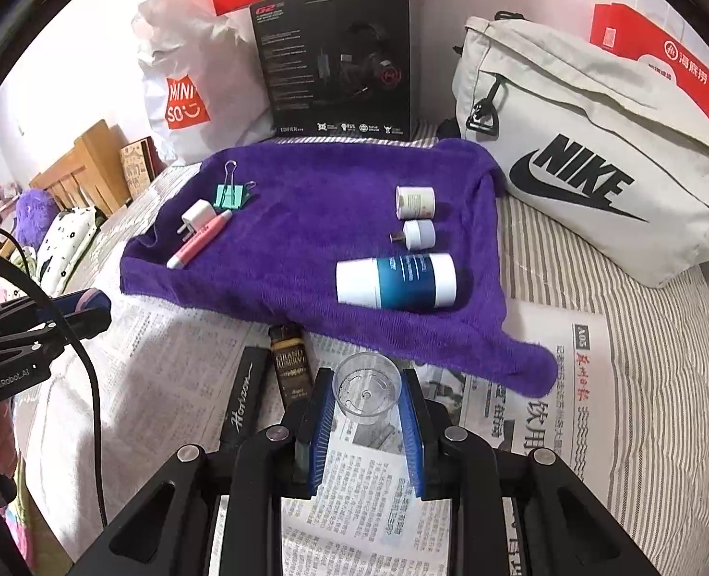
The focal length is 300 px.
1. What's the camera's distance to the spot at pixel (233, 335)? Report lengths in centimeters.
21.2 centimeters
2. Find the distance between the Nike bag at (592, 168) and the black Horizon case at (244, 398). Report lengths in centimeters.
32.9 centimeters
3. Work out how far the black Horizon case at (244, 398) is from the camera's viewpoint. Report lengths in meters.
0.168 meters
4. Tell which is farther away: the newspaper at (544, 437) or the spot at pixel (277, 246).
the spot at pixel (277, 246)
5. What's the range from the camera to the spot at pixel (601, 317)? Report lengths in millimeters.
174 millimeters
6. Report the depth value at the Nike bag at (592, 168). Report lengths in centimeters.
18.1 centimeters
